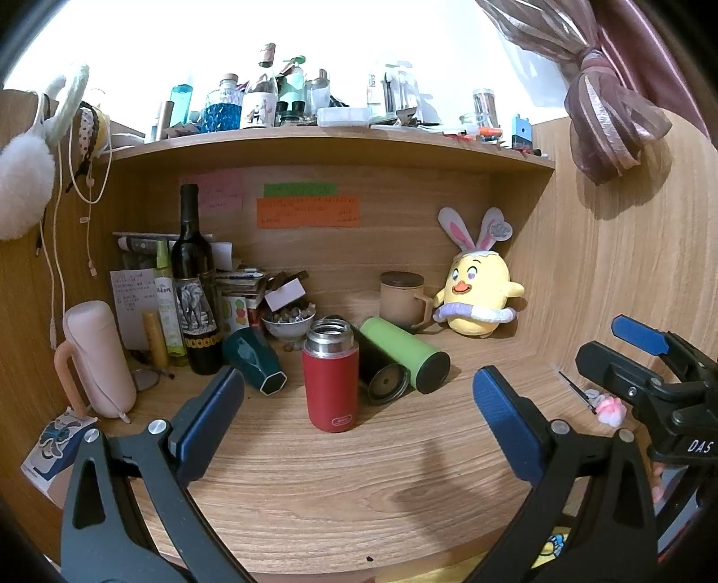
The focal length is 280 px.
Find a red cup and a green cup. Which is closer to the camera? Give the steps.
Red cup: at (330, 355), depth ≈ 26.6 cm
Green cup: at (430, 365), depth ≈ 35.6 cm
Depths: 26.6 < 35.6
Closer: red cup
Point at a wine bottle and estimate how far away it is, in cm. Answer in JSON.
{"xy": [193, 266], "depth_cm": 34.2}
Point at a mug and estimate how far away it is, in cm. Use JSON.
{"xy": [404, 306], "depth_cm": 52.7}
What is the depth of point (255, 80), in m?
0.299
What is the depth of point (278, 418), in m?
0.312
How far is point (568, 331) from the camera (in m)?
0.376
